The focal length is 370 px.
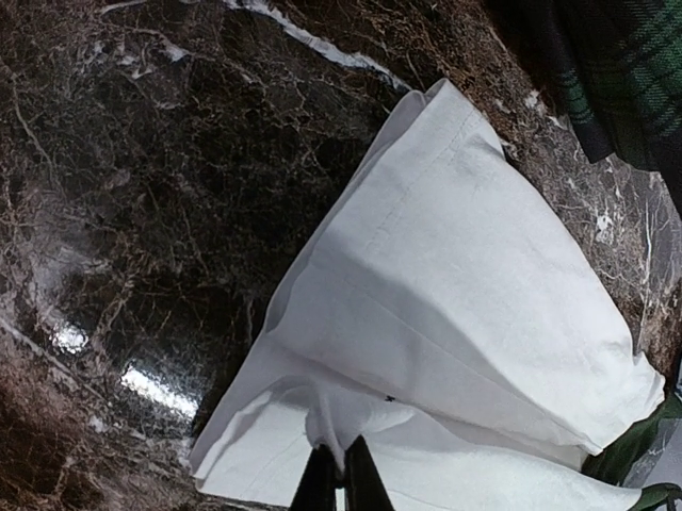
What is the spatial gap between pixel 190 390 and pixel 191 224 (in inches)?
2.79

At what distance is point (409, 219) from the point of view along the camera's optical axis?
15.1 centimetres

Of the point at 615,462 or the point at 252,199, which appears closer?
the point at 252,199

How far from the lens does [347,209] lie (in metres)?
0.141

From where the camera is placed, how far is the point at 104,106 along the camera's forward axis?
115 mm

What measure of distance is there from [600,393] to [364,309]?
24.7 cm

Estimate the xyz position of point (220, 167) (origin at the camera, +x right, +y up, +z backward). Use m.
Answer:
(-0.043, 0.034, -0.134)

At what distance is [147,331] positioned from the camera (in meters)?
0.133

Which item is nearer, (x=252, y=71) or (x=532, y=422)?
(x=252, y=71)

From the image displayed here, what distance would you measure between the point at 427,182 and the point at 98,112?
0.451 feet

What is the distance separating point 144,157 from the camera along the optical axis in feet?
0.406

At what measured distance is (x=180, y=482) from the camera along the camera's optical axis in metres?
0.146

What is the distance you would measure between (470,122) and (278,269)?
0.106 metres

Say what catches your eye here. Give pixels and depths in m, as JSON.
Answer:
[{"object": "white tee", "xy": [469, 289], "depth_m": 0.170}]

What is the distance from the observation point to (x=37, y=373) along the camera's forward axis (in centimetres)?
11.8

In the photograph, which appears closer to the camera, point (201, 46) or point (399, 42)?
point (201, 46)

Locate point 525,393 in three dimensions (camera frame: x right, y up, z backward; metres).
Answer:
(0.123, -0.086, -0.199)

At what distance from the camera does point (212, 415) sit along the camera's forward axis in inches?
5.78
